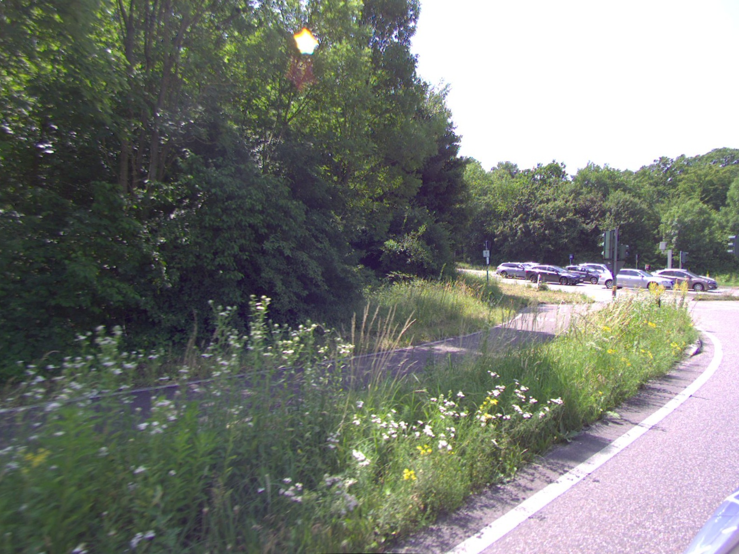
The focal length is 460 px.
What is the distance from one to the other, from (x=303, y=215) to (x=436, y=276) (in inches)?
369

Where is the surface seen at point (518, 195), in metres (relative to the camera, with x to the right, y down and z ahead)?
(21.03, -10.94, 64.18)

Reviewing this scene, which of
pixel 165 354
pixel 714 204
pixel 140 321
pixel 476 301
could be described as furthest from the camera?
pixel 714 204

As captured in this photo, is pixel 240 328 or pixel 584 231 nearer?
pixel 240 328

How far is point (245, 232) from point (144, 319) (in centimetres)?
235

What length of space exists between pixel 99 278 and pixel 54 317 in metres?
0.84

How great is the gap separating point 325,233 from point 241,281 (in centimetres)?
252

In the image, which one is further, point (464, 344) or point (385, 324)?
point (385, 324)

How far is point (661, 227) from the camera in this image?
61961 millimetres

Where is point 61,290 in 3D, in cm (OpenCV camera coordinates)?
(-467, 20, 700)

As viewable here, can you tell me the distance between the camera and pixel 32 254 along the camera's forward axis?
6.78 m

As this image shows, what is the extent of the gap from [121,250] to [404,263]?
12.4 metres

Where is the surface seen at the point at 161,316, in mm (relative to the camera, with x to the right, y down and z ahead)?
(-3607, 660, 7997)

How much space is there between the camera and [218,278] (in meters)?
8.41

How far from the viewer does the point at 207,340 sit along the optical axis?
8.58 meters

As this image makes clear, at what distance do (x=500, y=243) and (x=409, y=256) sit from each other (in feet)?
164

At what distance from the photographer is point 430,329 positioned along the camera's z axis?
1160 cm

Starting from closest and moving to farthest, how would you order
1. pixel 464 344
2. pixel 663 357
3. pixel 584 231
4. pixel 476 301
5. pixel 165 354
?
pixel 663 357
pixel 165 354
pixel 464 344
pixel 476 301
pixel 584 231

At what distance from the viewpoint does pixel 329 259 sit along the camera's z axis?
1019cm

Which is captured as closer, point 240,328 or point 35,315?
point 35,315

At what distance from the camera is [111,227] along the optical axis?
7.46 m

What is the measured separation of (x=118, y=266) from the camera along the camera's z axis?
7.52 metres

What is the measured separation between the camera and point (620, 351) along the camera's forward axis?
663cm
